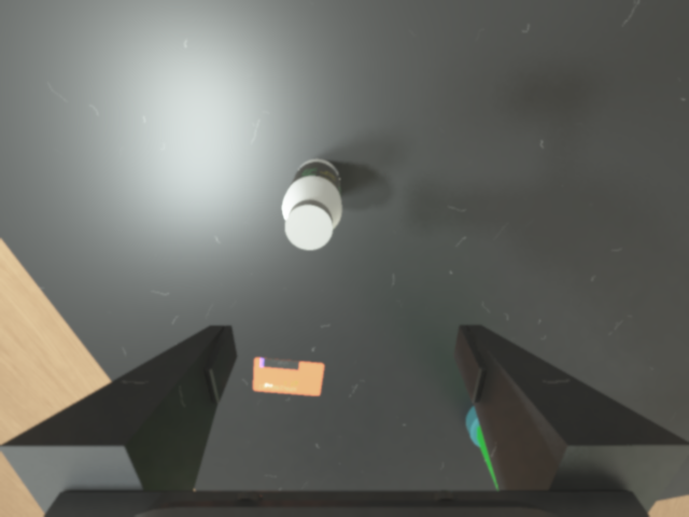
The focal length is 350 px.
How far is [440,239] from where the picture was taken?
0.369m

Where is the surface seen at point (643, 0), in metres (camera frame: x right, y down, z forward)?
(0.245, -0.211, 0.284)

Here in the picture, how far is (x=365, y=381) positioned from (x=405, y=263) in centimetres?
17.4

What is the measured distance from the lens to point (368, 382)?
0.451 m

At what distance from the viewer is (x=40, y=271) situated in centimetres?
37.1

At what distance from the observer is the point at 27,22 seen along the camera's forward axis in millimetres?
278

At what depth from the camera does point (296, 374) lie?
0.440m

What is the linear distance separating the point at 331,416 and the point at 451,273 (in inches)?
10.15

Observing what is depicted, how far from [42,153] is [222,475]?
47.7 cm

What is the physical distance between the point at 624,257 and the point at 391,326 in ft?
0.884

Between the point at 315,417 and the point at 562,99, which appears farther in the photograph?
the point at 315,417

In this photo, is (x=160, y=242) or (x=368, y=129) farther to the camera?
(x=160, y=242)

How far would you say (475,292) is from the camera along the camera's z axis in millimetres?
398

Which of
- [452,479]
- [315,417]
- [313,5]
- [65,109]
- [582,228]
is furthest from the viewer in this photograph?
[452,479]

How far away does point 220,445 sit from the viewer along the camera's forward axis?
492 mm

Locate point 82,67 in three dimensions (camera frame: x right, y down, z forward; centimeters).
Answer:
(-22.1, -16.1, 29.3)

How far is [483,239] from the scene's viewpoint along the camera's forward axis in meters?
0.370

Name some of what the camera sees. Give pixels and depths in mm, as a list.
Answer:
- bottle (311,211): 215 mm
- card (287,376): 441 mm
